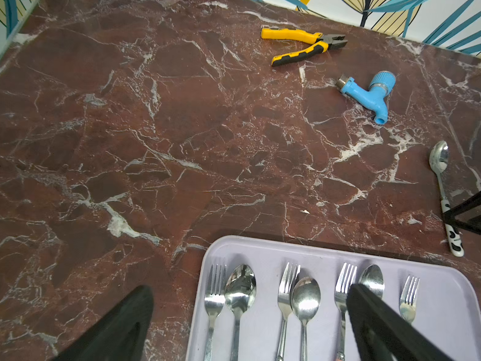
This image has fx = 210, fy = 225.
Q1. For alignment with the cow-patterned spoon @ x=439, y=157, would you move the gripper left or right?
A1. right

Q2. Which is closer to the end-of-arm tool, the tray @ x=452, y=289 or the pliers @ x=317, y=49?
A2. the tray

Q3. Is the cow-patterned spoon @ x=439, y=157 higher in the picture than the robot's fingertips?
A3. yes

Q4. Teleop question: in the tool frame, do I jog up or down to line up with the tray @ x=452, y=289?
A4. down

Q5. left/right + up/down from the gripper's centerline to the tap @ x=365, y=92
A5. right by 8.2 in / up by 1.8 in

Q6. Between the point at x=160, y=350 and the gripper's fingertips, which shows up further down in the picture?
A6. the point at x=160, y=350

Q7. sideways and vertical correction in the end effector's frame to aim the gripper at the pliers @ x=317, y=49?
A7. right by 5.1 in / up by 4.5 in

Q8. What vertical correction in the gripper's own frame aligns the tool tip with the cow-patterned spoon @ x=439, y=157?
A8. down by 1.8 in

